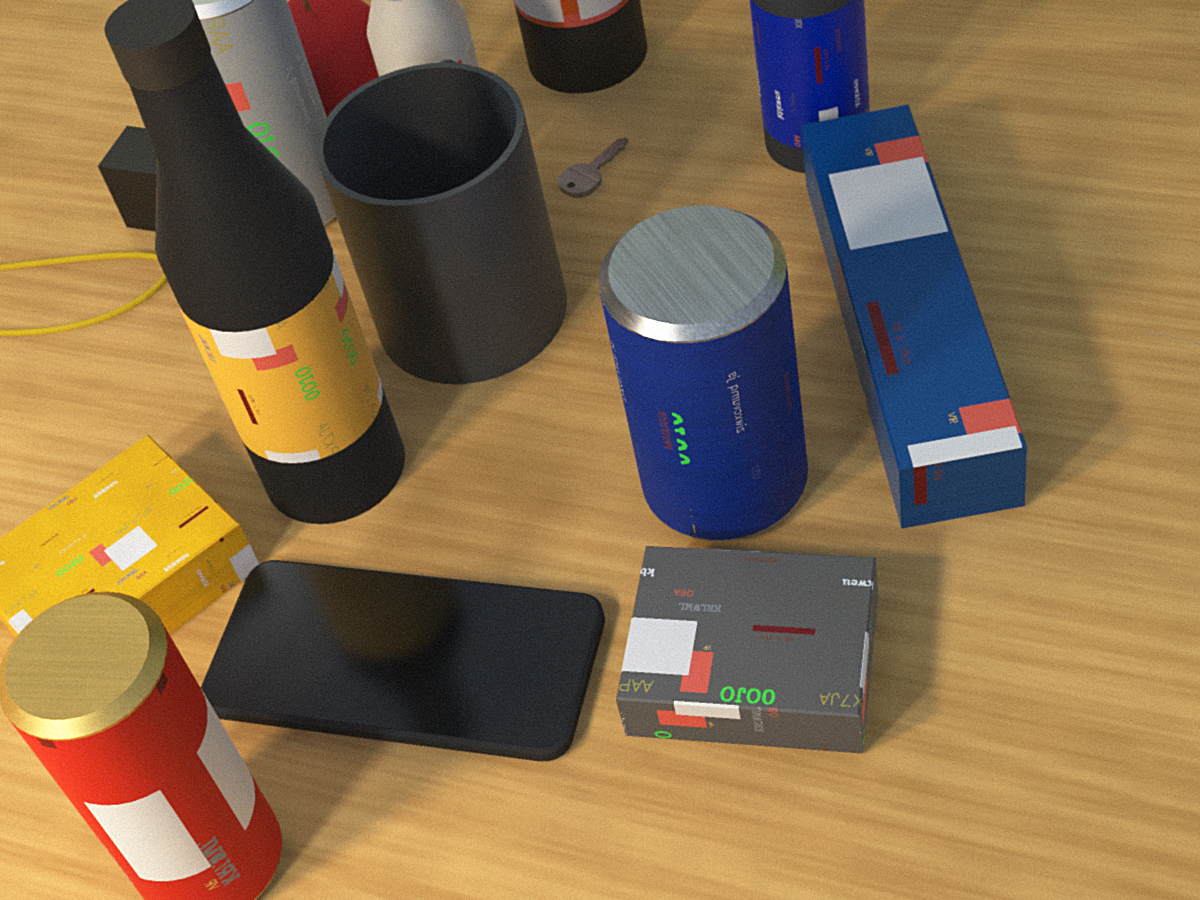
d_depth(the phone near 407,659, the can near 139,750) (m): 0.134
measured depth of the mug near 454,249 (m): 0.736
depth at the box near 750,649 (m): 0.658
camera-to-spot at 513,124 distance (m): 0.765
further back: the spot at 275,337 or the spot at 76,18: spot at 76,18
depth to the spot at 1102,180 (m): 0.815
